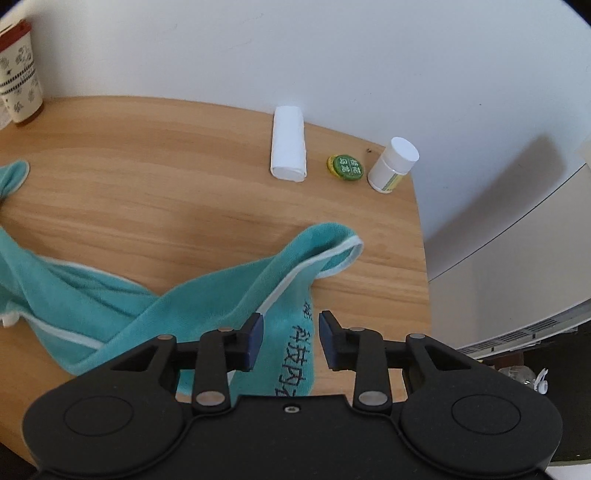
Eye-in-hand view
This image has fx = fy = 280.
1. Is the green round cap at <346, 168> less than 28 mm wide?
No
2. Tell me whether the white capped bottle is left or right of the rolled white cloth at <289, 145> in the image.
Right
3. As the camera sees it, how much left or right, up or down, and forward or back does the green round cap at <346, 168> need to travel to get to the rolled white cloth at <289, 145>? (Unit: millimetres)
Left: 73 mm, up: 26 mm, back: 11 mm
